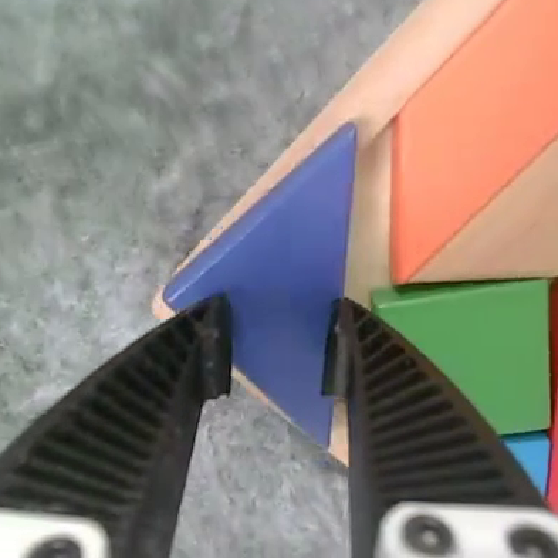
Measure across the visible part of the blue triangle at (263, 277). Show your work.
Physical size ≈ 3.3 cm
Edge pixels: (183, 269), (344, 285)
Size in the image = √((344 − 183)² + (285 − 269)²) = 162 px
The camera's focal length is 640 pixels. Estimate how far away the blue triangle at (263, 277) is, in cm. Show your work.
Depth = focal length × physical size / size in the image = 640 × 3.3 / 162 = 13.0 cm
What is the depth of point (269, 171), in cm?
13.0
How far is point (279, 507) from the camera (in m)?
0.155
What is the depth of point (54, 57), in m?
0.125
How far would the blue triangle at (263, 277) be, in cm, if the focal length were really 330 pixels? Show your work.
Depth = focal length × physical size / size in the image = 330 × 3.3 / 162 = 6.7 cm
